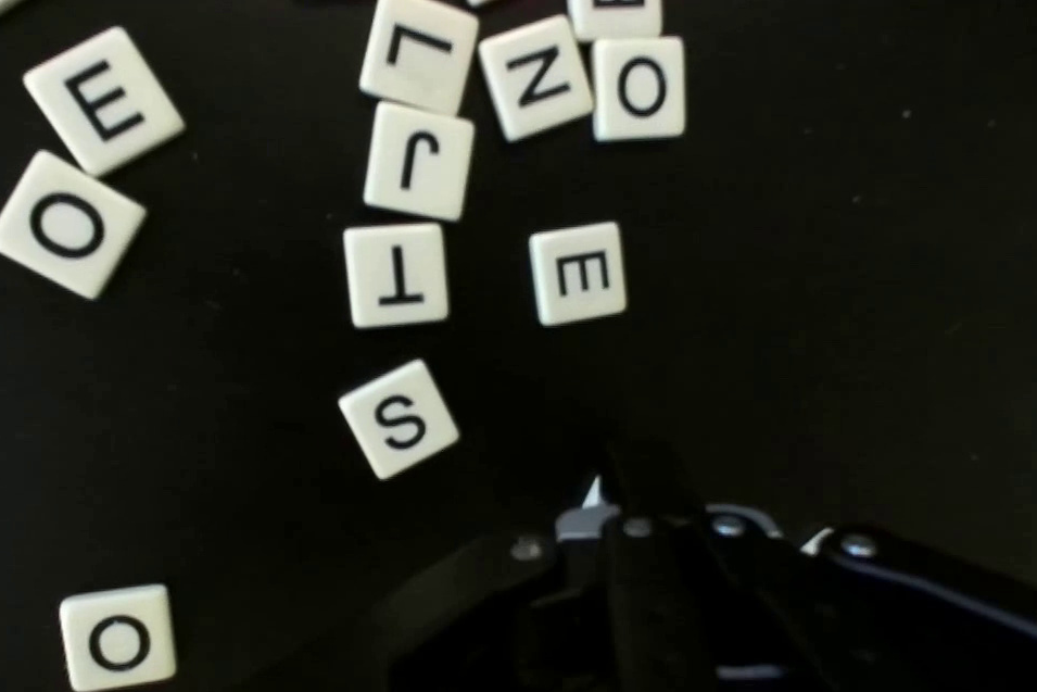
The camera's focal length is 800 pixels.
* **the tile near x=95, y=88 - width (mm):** 19
